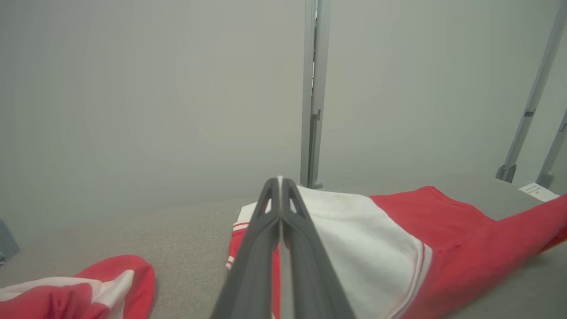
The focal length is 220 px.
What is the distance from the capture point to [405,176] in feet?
2.82

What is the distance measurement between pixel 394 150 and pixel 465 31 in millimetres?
454

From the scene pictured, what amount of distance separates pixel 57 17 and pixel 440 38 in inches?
41.65

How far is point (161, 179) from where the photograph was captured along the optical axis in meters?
0.64

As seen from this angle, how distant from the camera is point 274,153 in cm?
70.1

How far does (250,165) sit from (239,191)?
0.316ft

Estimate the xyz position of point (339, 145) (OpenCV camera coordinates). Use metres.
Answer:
(0.191, -0.084, 0.754)

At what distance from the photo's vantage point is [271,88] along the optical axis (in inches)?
24.82

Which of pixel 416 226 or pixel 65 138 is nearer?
pixel 416 226

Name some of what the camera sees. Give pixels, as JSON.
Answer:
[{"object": "crumpled garment", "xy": [75, 288]}, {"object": "sleeve", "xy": [354, 239]}]

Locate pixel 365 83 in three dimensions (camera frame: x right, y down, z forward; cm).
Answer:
(26.2, -27.5, 69.2)

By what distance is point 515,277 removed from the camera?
9.65 inches

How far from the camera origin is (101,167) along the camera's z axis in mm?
590

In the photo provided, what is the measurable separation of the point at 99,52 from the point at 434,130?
3.507 ft

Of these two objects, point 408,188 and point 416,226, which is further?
point 408,188

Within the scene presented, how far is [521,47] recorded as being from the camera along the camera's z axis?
0.75 metres

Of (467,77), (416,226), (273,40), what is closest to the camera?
(416,226)

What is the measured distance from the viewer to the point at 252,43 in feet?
1.89
